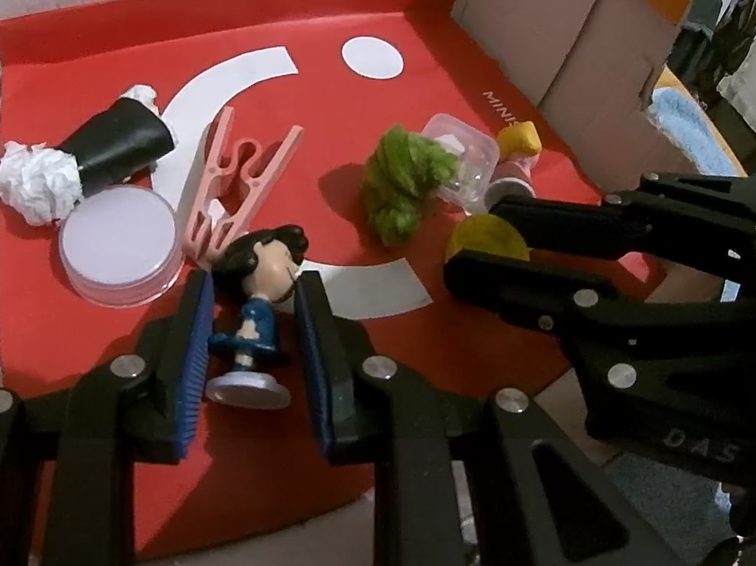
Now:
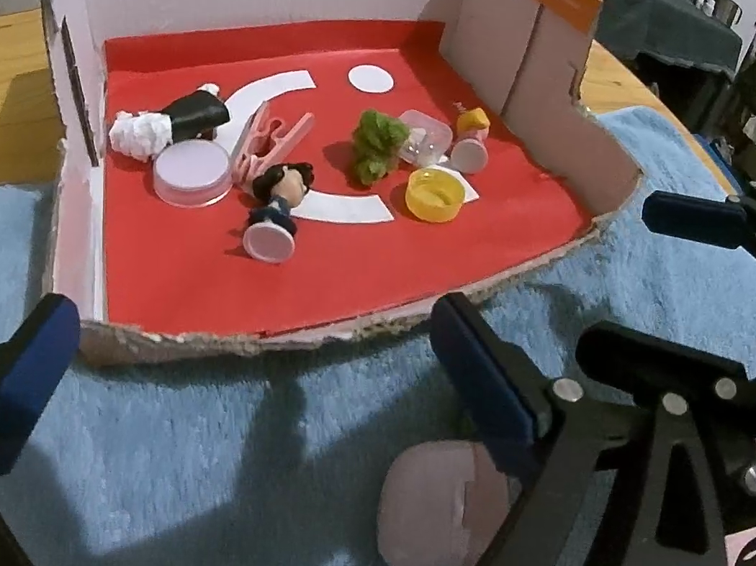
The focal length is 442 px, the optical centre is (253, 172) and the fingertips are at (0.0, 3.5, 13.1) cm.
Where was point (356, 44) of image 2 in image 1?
[349, 6]
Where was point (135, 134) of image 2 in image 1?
[24, 193]
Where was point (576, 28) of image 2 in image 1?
[658, 12]
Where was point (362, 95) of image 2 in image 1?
[365, 84]
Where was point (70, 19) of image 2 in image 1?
out of view
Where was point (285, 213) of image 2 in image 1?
[267, 335]
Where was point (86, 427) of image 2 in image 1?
out of view
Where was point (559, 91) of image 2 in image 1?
[626, 90]
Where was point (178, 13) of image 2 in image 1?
out of view
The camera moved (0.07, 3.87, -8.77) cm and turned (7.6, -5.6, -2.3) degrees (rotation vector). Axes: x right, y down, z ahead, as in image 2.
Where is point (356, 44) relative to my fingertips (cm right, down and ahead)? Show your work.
In image 1: (349, 6)
Lens distortion: small
With the camera's turn undone = (349, 6) rotated by (-7.6, 5.6, 2.3) degrees = (396, 71)
Shift in x = 396 - 356 = 40 px
Pixels from centre = 396 - 253 = 143 px
Depth = (focal length * move right - pixels from centre * move ahead) / shift = (442 * 0.07 - 143 * (-8.77)) / 40 = (30.94 - (-1254.11)) / 40 = 1285.05 / 40 = 32.1 cm
Right of the camera ~ 7.8 cm
Down from the camera ~ -9.8 cm
Offset = (right, down, depth) - fingertips = (7.8, -9.8, 32.1) - (0.0, 3.5, 13.1) = (7.8, -13.3, 19.0) cm
Between the fingers? no
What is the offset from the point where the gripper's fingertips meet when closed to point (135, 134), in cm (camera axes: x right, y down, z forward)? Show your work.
In image 1: (24, 193)
Lens distortion: significant, but it mostly cancels in the depth
With the camera's turn undone = (24, 193) rotated by (-7.6, 5.6, 2.3) degrees = (72, 242)
Shift in y = 242 - 134 = 108 px
Pixels from centre = 242 - 172 = 70 px
Depth = (focal length * move down - pixels from centre * move ahead) / shift = (442 * 3.87 - 70 * (-8.77)) / 108 = (1710.54 - (-613.9)) / 108 = 2324.44 / 108 = 21.5 cm
Right of the camera ~ -5.9 cm
Down from the camera ~ -1.9 cm
Offset = (right, down, depth) - fingertips = (-5.9, -1.9, 21.5) - (0.0, 3.5, 13.1) = (-5.9, -5.4, 8.4) cm
Between the fingers? no
